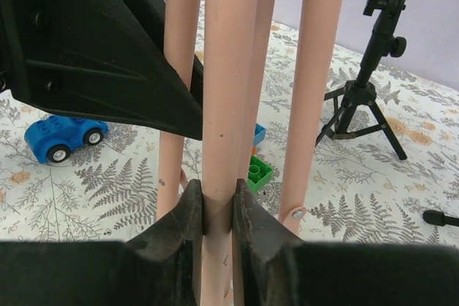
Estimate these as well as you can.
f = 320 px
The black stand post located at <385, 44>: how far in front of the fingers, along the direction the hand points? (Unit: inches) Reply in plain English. Along the tool axis, the black stand post located at <385, 44> sits beyond the tool tip by 8.6 inches.
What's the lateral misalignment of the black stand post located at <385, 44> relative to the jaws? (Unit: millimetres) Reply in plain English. With respect to the gripper tips, the lateral displacement of the black stand post located at <385, 44> is 178 millimetres right.
